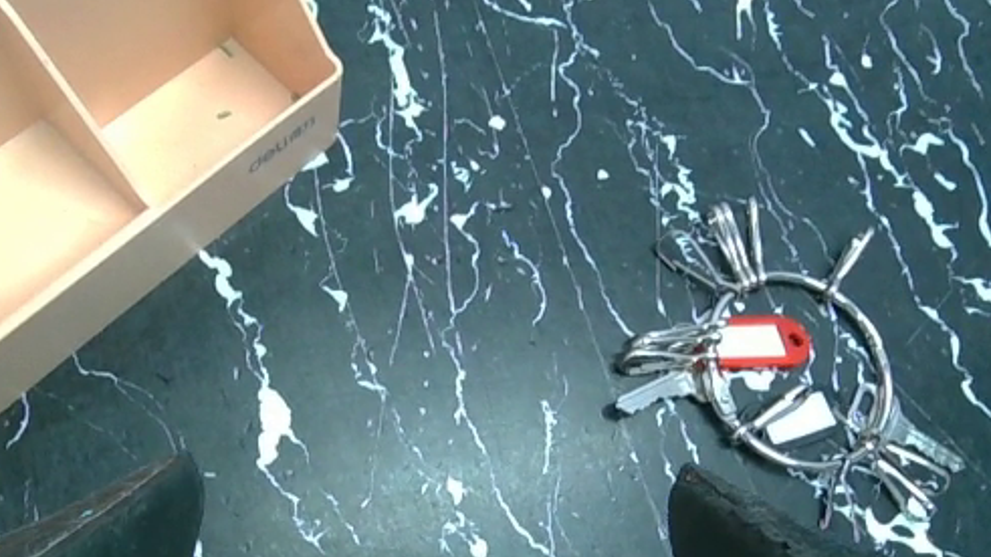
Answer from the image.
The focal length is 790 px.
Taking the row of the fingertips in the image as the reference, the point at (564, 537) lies below it.
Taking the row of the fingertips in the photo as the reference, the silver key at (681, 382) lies above it.
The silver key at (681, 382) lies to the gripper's right.
